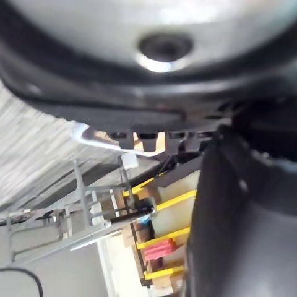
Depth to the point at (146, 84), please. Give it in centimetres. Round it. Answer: 5 cm.
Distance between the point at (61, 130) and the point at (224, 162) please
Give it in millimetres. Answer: 1543 mm.
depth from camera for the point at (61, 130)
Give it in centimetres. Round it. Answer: 144 cm.
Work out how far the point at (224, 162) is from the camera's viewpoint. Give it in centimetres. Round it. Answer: 5 cm.
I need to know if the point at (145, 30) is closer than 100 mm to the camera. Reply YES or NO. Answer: YES.
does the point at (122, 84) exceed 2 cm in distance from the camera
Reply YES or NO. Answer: YES.
